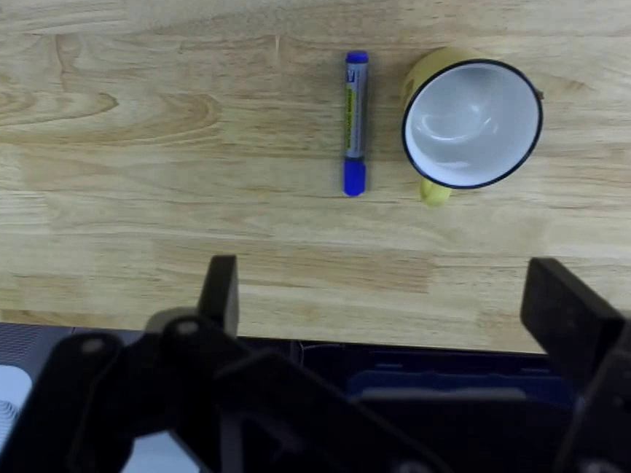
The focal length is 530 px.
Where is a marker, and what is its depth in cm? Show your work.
Location: (355, 123)
Endpoints: (354, 196), (357, 51)
Size in the image = sqrt((357 - 354)**2 + (196 - 51)**2) = 145 px
Real size ~ 12.9 cm
Depth = focal length * real size / size in the image = 530 * 12.9 / 145 = 47.2 cm
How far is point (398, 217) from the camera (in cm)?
51.3
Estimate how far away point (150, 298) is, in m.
0.59
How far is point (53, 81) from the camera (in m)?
0.48
